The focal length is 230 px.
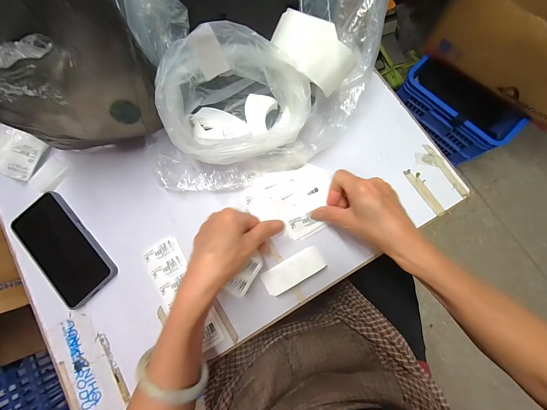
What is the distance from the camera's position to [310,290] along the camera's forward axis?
31.4cm

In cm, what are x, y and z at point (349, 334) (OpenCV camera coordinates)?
(11.6, 19.8, 35.3)

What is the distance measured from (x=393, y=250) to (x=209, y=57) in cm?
28.5

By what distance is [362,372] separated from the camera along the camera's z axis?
32.1 centimetres

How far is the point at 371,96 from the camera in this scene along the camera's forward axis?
13.55 inches

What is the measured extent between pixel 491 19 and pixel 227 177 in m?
0.909

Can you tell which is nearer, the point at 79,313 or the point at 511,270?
the point at 79,313

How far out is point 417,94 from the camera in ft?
2.827

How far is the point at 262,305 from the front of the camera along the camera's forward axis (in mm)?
315

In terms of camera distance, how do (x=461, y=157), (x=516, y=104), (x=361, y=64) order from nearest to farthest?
(x=361, y=64)
(x=516, y=104)
(x=461, y=157)

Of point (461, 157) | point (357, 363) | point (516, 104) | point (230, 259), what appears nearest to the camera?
point (230, 259)

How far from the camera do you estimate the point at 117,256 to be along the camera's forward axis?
338 mm

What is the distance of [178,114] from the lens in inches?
10.25

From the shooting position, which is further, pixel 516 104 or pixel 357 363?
pixel 516 104

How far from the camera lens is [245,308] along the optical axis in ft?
1.041

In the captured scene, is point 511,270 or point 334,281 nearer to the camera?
point 334,281

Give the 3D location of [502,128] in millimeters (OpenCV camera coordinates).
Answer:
(846, -284, 859)

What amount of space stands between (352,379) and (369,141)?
32.8 centimetres

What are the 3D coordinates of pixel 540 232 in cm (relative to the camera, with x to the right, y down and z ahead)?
(116.1, 12.2, 101.0)

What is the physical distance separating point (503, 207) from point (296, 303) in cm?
124.2

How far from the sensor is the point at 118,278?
1.082ft

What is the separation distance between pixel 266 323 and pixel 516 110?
1078mm

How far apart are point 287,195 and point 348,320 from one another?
0.723ft
